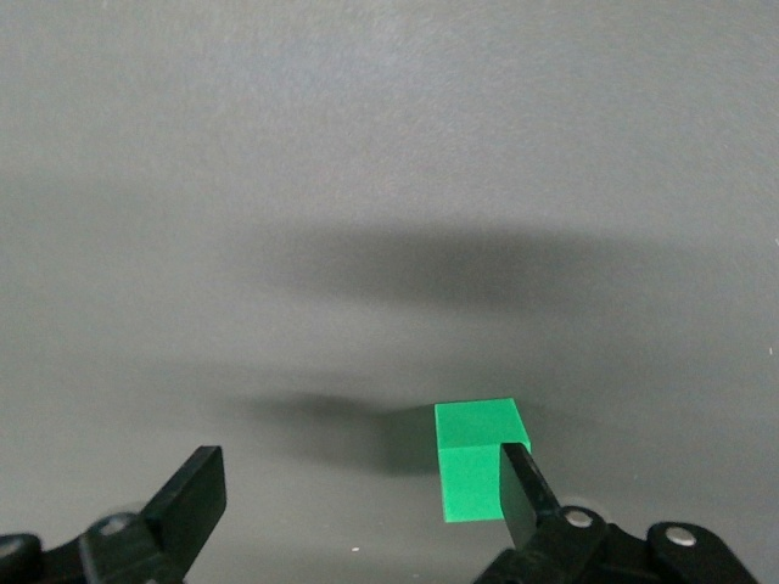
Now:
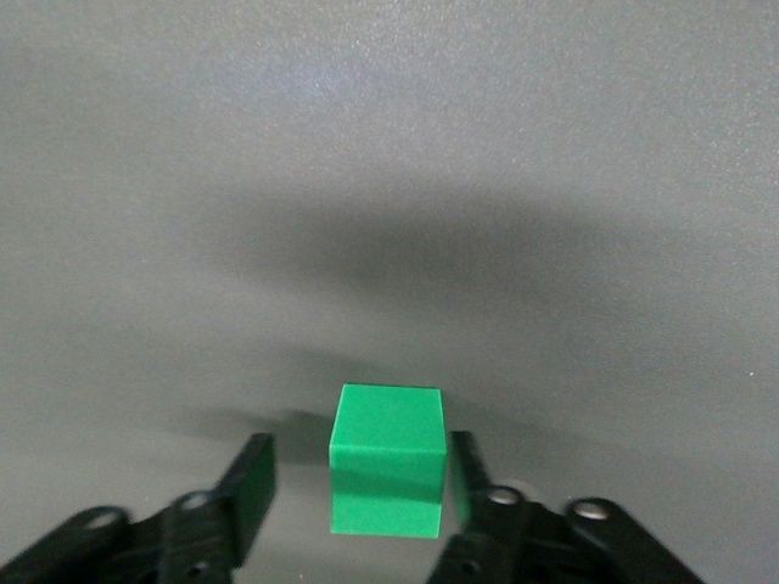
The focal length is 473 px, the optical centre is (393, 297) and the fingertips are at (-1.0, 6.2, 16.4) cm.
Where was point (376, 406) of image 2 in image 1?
[464, 417]
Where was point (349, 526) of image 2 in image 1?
[460, 514]
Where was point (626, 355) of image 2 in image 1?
[661, 350]
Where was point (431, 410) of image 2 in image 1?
[509, 415]
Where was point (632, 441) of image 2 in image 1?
[679, 420]
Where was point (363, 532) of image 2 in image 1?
[471, 518]
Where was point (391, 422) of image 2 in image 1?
[478, 428]
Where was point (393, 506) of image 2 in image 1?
[492, 494]
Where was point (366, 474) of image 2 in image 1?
[467, 469]
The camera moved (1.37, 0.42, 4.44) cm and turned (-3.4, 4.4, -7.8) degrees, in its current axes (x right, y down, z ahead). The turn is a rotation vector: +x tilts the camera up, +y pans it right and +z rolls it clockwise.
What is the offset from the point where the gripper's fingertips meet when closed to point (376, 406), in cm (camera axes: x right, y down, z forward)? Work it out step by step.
Same point in image 1: (464, 417)
Lens distortion: small
Without the rotation = (464, 417) rotated by (3.4, -4.4, 7.8) degrees = (412, 393)
Shift in x = 412 - 376 = 36 px
Pixels from centre = 412 - 393 = 19 px
Depth = (focal length * move right - pixels from centre * move ahead) / shift = (473 * 1.37 - 19 * 4.44) / 36 = (648.01 - 84.36) / 36 = 563.65 / 36 = 15.7 cm
Right of the camera = (x - centre x) * depth / focal length = (376 - 393) * 15.7 / 473 = -0.6 cm
Down from the camera = (y - centre y) * depth / focal length = (406 - 297) * 15.7 / 473 = 3.6 cm
From the fingertips = (right, down, depth) - fingertips = (-0.6, 3.6, 15.7) - (-1.0, 6.2, 16.4) = (0.4, -2.6, -0.7) cm
Between the fingers? no
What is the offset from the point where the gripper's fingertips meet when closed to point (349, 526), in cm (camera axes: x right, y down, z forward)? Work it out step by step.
Same point in image 1: (460, 514)
Lens distortion: small
Without the rotation = (460, 514) rotated by (3.4, -4.4, 7.8) degrees = (395, 484)
Shift in x = 395 - 349 = 46 px
Pixels from centre = 395 - 393 = 2 px
Depth = (focal length * move right - pixels from centre * move ahead) / shift = (473 * 1.37 - 2 * 4.44) / 46 = (648.01 - 8.88) / 46 = 639.13 / 46 = 13.9 cm
Right of the camera = (x - centre x) * depth / focal length = (349 - 393) * 13.9 / 473 = -1.3 cm
Down from the camera = (y - centre y) * depth / focal length = (526 - 297) * 13.9 / 473 = 6.7 cm
From the fingertips = (right, down, depth) - fingertips = (-1.3, 6.7, 13.9) - (-1.0, 6.2, 16.4) = (-0.3, 0.5, -2.5) cm
Between the fingers? maybe
